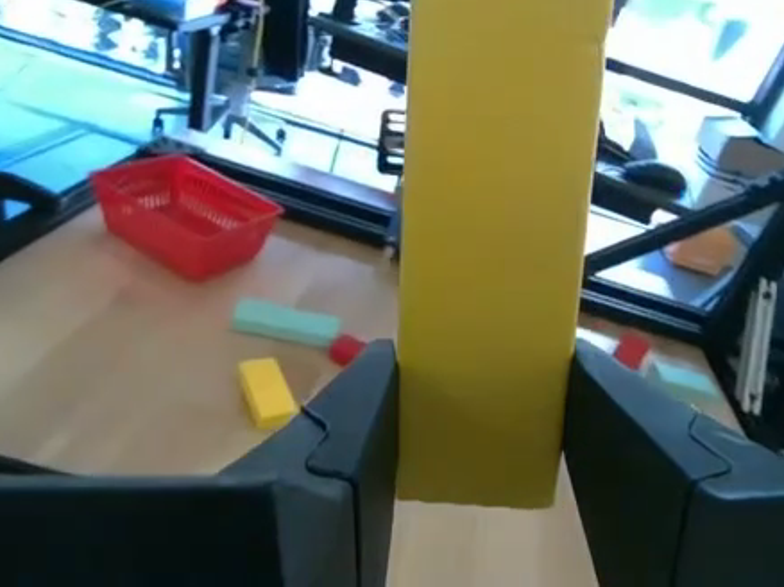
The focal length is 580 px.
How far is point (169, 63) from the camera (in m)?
3.360
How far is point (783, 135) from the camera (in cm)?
305.6
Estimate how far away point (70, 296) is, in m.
0.487
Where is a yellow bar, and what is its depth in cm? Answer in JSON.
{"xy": [500, 212], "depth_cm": 8.9}
